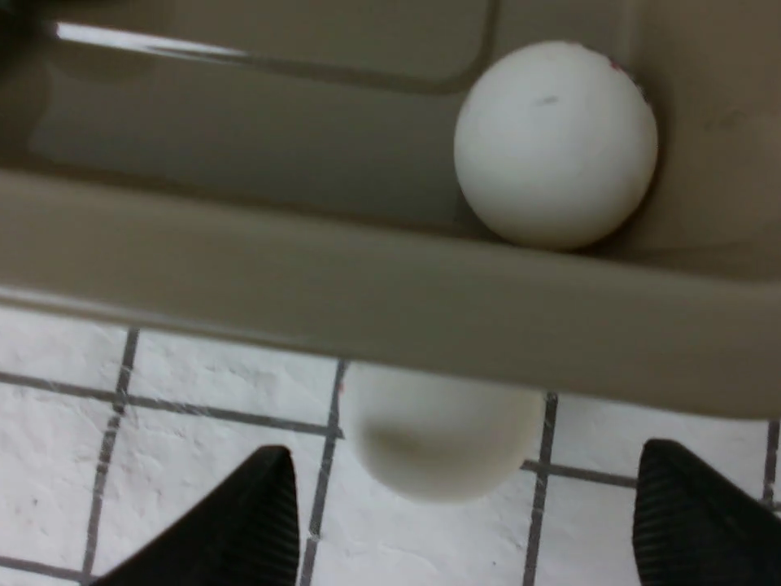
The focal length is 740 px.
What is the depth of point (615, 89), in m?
0.138
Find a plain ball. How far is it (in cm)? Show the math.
Location: (558, 124)
Endpoints: (486, 223), (623, 70)
Size in pixels = sqrt((623 - 486)**2 + (223 - 70)**2) = 205 px
Physical size ~ 3.8 cm
Distance = focal length * physical size / size in pixels = 740 * 3.8 / 205 = 13.7 cm
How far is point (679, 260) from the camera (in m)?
0.118
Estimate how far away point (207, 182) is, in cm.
17.0
